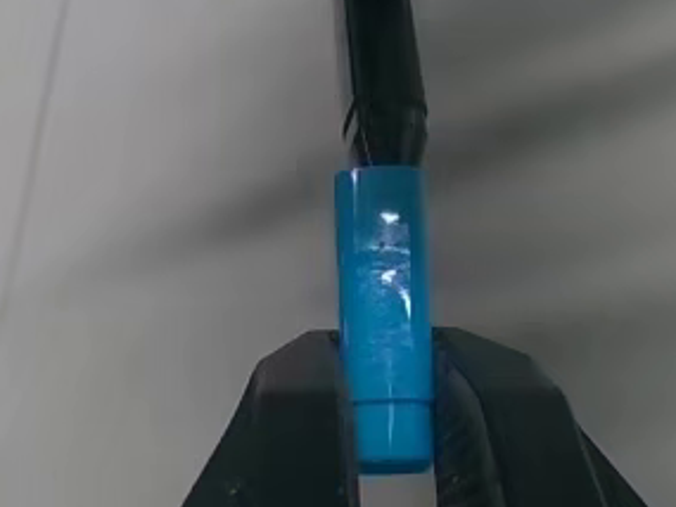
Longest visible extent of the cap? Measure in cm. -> 3.3 cm.
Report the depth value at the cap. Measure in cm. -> 9.9 cm.
